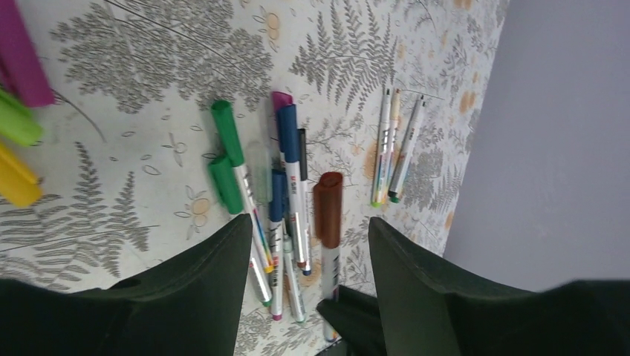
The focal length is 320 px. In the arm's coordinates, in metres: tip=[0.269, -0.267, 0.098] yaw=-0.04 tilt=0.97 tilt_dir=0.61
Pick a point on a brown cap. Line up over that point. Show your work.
Brown cap: pixel (329, 188)
Where the gripper would land: (208, 179)
Error right in the picture ≈ 0.005 m
Error up in the picture ≈ 0.016 m (as if seen from straight overhead; perspective puts the point's pixel below the landing spot)
Picture right, in the arm's axes = (cos(yaw), sin(yaw)) = (cos(-0.04), sin(-0.04)) = (0.999, -0.040)
Picture up, in the arm's axes = (-sin(yaw), cos(yaw)) = (0.040, 0.999)
Move = error right × picture right + error up × picture up = 0.005 × (0.999, -0.040) + 0.016 × (0.040, 0.999) = (0.006, 0.016) m
Goal = tip + move = (0.269, -0.267) + (0.006, 0.016) = (0.275, -0.251) m
Length of the move = √(0.006² + 0.016²) = 0.017 m
Lined up before moving (within 0.02 m)? 0.017 < 0.02, so yes
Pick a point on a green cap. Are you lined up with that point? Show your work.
Green cap: pixel (221, 107)
Where the gripper would land: (208, 179)
Error right in the picture ≈ 0.011 m
Error up in the picture ≈ 0.044 m
Picture right, in the arm's axes = (cos(yaw), sin(yaw)) = (cos(-0.04), sin(-0.04)) = (0.999, -0.040)
Picture up, in the arm's axes = (-sin(yaw), cos(yaw)) = (0.040, 0.999)
Move = error right × picture right + error up × picture up = 0.011 × (0.999, -0.040) + 0.044 × (0.040, 0.999) = (0.013, 0.044) m
Goal = tip + move = (0.269, -0.267) + (0.013, 0.044) = (0.282, -0.223) m
Length of the move = √(0.013² + 0.044²) = 0.046 m
Lined up (within 0.02 m)? 0.046 ≥ 0.02, so no
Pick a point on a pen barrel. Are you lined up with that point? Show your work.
Pen barrel: pixel (241, 173)
Where the gripper would land: (208, 179)
Error right in the picture ≈ 0.022 m
Error up in the picture ≈ 0.000 m
Picture right, in the arm's axes = (cos(yaw), sin(yaw)) = (cos(-0.04), sin(-0.04)) = (0.999, -0.040)
Picture up, in the arm's axes = (-sin(yaw), cos(yaw)) = (0.040, 0.999)
Move = error right × picture right + error up × picture up = 0.022 × (0.999, -0.040) + 0.000 × (0.040, 0.999) = (0.022, -0.001) m
Goal = tip + move = (0.269, -0.267) + (0.022, -0.001) = (0.291, -0.268) m
Length of the move = √(0.022² + (-0.001)²) = 0.022 m
Lined up (within 0.02 m)? 0.022 ≥ 0.02, so no
